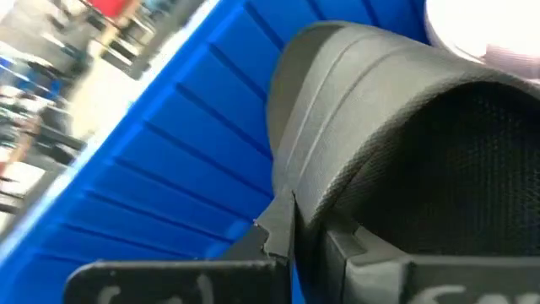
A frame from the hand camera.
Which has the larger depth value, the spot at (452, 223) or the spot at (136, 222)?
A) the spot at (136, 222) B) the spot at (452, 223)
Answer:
A)
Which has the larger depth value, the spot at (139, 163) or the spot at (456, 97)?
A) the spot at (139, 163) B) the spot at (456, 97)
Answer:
A)
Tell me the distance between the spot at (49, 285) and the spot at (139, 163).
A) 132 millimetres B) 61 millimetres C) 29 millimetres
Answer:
A)
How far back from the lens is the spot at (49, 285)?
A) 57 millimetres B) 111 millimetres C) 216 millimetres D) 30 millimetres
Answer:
C)
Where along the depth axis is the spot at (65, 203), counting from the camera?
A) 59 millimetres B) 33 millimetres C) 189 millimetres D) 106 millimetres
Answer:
C)
